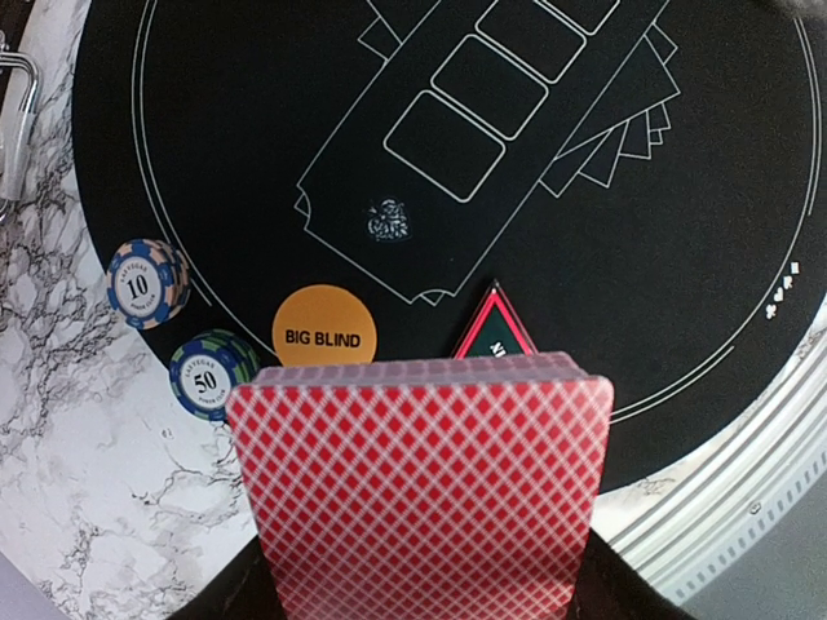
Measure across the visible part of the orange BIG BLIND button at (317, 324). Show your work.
True size ≈ 4.7 cm
Opposite edges: (272, 327), (372, 322)
Apparent size = √((372 - 272)² + (327 - 322)²) = 100 px
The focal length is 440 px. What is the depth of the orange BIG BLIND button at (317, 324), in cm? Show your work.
Depth = focal length · true size / apparent size = 440 · 4.7 / 100 = 20.7 cm
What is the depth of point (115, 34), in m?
0.159
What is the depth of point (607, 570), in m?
0.064
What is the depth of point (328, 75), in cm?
17.2
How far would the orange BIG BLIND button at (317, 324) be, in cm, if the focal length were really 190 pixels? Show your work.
Depth = focal length · true size / apparent size = 190 · 4.7 / 100 = 8.9 cm
